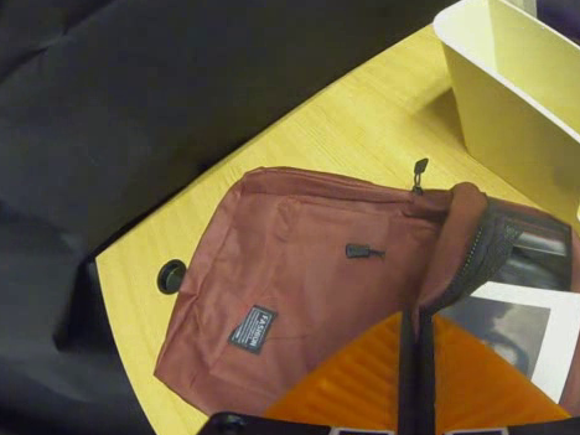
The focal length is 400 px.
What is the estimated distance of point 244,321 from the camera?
358 mm

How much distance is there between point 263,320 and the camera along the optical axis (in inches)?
13.99

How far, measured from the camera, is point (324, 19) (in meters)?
0.450

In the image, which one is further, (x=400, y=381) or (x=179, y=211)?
(x=179, y=211)

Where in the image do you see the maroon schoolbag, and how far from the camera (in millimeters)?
(281, 291), 363 millimeters

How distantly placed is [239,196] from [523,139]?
28.0 cm

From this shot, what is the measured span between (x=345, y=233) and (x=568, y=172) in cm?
20.7

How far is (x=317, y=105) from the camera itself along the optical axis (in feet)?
1.893

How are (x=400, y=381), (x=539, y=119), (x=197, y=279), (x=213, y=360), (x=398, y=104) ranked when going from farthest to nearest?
(x=398, y=104), (x=197, y=279), (x=213, y=360), (x=539, y=119), (x=400, y=381)

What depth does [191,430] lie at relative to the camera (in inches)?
16.36

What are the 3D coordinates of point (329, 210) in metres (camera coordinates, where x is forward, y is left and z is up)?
(0.373, -0.037, 0.008)

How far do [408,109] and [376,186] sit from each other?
0.213 meters

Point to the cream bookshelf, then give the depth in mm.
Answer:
(554, 118), 230 mm

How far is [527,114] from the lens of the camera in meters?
0.258

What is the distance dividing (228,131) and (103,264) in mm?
327

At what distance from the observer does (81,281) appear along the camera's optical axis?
602mm

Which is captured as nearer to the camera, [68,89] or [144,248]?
[68,89]

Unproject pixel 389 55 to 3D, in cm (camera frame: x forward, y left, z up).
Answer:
(57.4, -15.1, 29.7)

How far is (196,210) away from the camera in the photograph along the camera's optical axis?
570 millimetres
